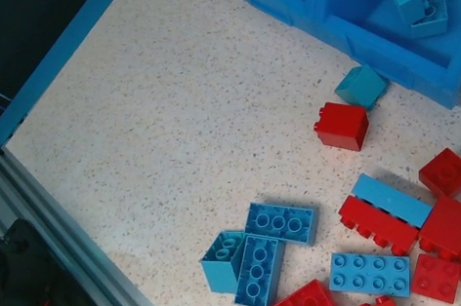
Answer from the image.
<question>Tell me how wide the light blue lego at (376, 275) is.</question>
<answer>About 30 millimeters across.</answer>
<question>In the real world, how long is the light blue lego at (376, 275)?</question>
<answer>It measures roughly 63 millimeters.</answer>
<question>Judging from the image, how far is the light blue lego at (376, 275) from the light blue brick at (361, 86)?</question>
<answer>Around 176 millimeters.</answer>
<question>Where along the depth axis is the light blue brick at (361, 86), counting from the camera?</question>
<answer>It's 362 millimeters away.</answer>
<question>camera to the light blue lego at (376, 275) distance pls</question>
<answer>Estimated at 311 millimeters.</answer>
